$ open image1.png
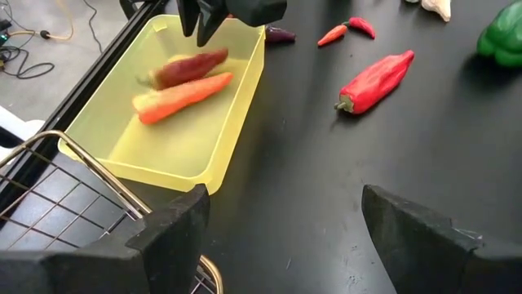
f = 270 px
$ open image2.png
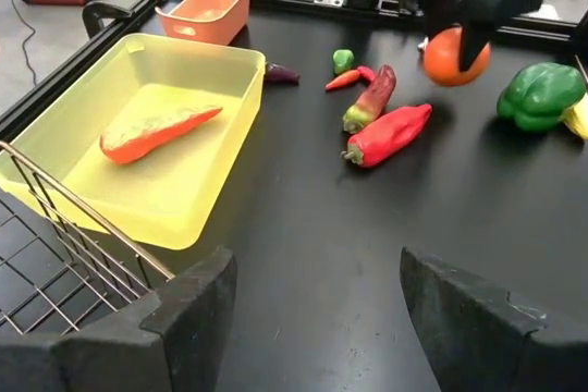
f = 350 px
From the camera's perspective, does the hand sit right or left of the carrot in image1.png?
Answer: right
